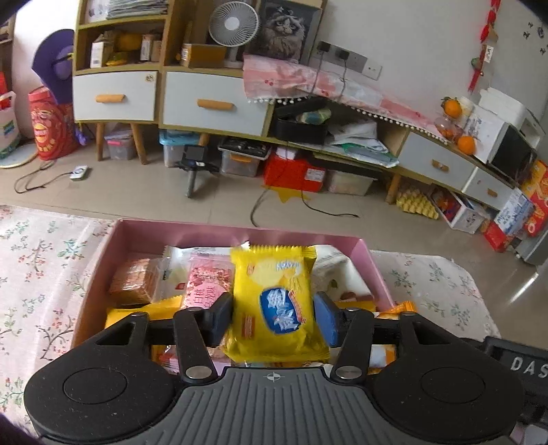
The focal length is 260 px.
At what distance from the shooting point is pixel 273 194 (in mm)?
975

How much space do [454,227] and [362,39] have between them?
3.551 ft

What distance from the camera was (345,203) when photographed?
1.05 m

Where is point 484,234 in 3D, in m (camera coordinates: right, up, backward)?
(1.349, 0.012, -1.244)

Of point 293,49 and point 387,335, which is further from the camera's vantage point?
point 293,49

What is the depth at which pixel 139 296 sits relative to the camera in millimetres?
176

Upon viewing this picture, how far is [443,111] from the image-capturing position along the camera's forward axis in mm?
1005

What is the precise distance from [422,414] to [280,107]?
889mm

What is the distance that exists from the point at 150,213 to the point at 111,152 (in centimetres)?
41.9

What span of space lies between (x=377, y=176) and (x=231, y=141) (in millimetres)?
634

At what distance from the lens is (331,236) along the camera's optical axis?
26.1 centimetres

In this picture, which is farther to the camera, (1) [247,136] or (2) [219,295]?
(1) [247,136]

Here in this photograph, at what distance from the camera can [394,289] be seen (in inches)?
11.42

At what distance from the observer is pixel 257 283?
0.507 ft

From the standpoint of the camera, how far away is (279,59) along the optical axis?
870 mm

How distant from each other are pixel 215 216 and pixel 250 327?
2.312ft

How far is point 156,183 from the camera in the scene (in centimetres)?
86.2

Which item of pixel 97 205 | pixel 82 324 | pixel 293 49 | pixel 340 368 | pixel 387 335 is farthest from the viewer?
pixel 293 49

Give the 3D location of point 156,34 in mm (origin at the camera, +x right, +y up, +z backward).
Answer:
(-449, 766, -662)

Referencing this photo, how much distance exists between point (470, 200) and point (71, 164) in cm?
201.1

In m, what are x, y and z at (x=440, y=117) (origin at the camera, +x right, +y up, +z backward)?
(0.855, 0.615, -1.009)

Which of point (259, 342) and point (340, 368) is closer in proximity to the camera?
point (340, 368)

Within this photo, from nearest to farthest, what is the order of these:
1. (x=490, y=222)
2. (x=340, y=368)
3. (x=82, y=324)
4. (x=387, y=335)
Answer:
(x=340, y=368)
(x=387, y=335)
(x=82, y=324)
(x=490, y=222)
